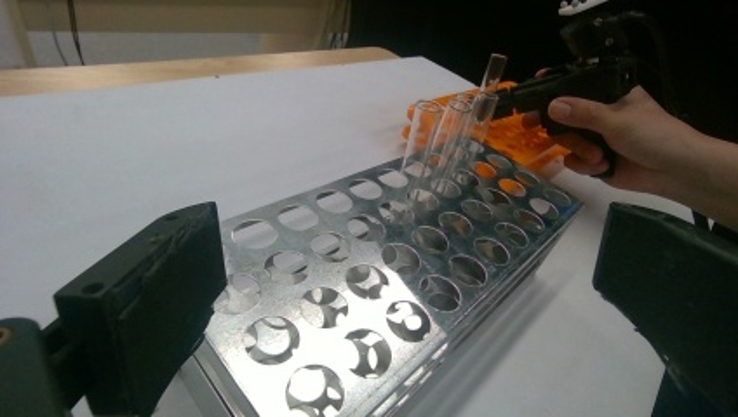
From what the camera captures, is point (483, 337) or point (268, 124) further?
point (268, 124)

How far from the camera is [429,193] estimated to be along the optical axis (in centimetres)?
22.4

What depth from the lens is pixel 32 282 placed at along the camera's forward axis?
0.20m

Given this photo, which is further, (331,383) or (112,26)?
(112,26)

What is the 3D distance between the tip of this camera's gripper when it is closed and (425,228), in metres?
0.09

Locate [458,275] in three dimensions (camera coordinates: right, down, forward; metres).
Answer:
(0.042, 0.031, 0.178)

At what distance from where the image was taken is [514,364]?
233 mm

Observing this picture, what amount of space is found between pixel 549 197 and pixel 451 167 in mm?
69

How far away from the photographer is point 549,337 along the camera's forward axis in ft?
0.84

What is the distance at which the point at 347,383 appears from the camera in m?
0.13

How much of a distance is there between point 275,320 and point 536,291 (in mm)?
223

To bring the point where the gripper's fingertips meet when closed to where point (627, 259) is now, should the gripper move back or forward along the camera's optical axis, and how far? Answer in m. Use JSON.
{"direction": "back", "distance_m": 0.029}

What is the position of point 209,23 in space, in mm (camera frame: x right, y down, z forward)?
(-674, -787, 1590)

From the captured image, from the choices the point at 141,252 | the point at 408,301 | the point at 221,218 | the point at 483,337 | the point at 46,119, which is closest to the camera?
the point at 141,252

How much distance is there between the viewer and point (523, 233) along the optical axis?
0.22m

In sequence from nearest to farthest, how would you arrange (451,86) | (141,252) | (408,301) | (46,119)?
(141,252) → (408,301) → (46,119) → (451,86)

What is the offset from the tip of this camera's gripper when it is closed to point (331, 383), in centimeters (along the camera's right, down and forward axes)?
(-2.2, 5.6, 1.4)

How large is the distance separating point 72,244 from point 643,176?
1.480 ft

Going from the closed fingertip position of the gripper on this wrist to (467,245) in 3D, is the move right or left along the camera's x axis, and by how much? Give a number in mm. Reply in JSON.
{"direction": "right", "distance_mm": 41}

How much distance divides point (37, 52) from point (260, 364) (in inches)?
63.15

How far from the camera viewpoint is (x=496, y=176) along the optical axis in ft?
0.85

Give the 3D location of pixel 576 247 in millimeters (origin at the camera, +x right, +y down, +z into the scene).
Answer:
(191, 36, 346)

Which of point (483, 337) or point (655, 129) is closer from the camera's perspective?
point (483, 337)

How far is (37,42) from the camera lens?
1200 mm

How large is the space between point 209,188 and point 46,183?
105mm

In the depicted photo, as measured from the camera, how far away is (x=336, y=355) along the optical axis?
0.436 ft

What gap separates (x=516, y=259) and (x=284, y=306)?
122 mm
